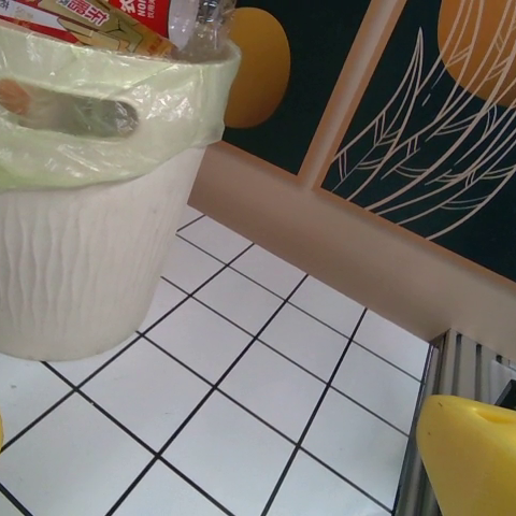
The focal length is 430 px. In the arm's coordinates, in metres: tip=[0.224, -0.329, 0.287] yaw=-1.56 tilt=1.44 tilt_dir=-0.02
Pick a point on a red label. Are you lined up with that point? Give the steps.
Red label: at (154, 20)
Where the gripper would land if it went straight down: below the picture
Offset right in the picture ≈ -0.053 m
Offset up in the picture ≈ 0.306 m
Picture right, in the arm's axes = (cos(yaw), sin(yaw)) = (cos(-1.56), sin(-1.56)) = (0.011, -1.000)
Picture up, in the arm's axes = (-sin(yaw), cos(yaw)) = (1.000, 0.011)
Move = offset right × picture right + offset up × picture up = -0.053 × (0.011, -1.000) + 0.306 × (1.000, 0.011) = (0.305, 0.056) m
New position = tip + move = (0.224, -0.329) + (0.305, 0.056) = (0.529, -0.273) m
Length of the move = √(0.305² + 0.056²) = 0.310 m
Lined up (within 0.02 m)? 0.310 ≥ 0.02, so no
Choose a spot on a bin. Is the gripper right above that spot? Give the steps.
Bin: at (56, 220)
Where the gripper would land if it went straight down: below the picture
Offset right in the picture ≈ -0.086 m
Offset up in the picture ≈ 0.202 m
Picture right, in the arm's axes = (cos(yaw), sin(yaw)) = (cos(-1.56), sin(-1.56)) = (0.011, -1.000)
Picture up, in the arm's axes = (-sin(yaw), cos(yaw)) = (1.000, 0.011)
Move = offset right × picture right + offset up × picture up = -0.086 × (0.011, -1.000) + 0.202 × (1.000, 0.011) = (0.201, 0.088) m
New position = tip + move = (0.224, -0.329) + (0.201, 0.088) = (0.425, -0.241) m
Length of the move = √(0.201² + 0.088²) = 0.219 m
Lined up (within 0.02 m)? 0.219 ≥ 0.02, so no
